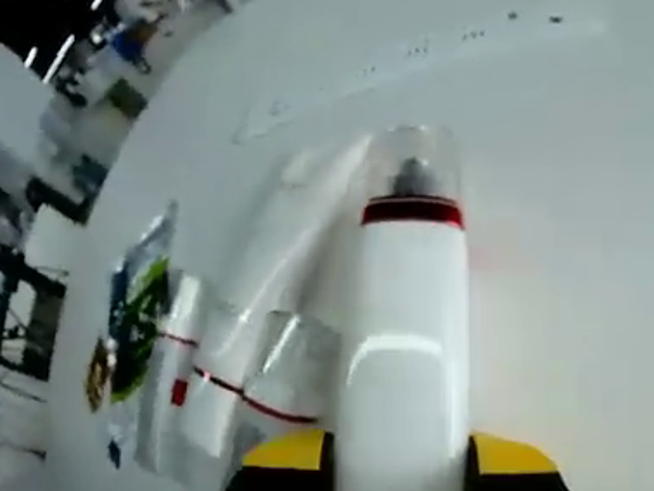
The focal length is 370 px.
- Depth to point (310, 33), please.
- ~380 mm.
- Along the viewing direction, how far away is point (350, 299)?
- ~106 mm.
- What's the camera's distance to point (590, 365)?
- ~103 mm.
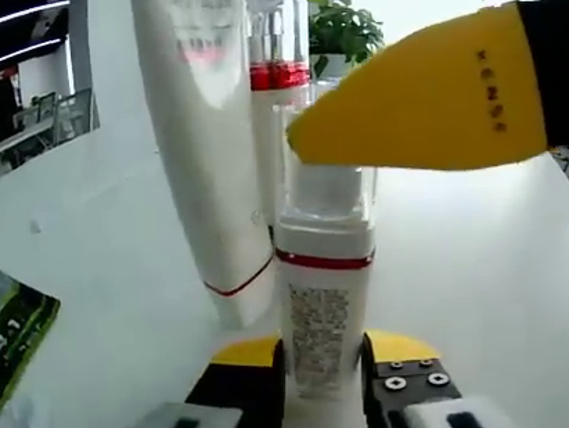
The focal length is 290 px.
- Depth to point (323, 330), please.
- ~85 mm.
- Along the viewing direction, how far away is point (170, 46)?
- ~81 mm.
- What's the camera's distance to point (158, 176)?
- ~360 mm.
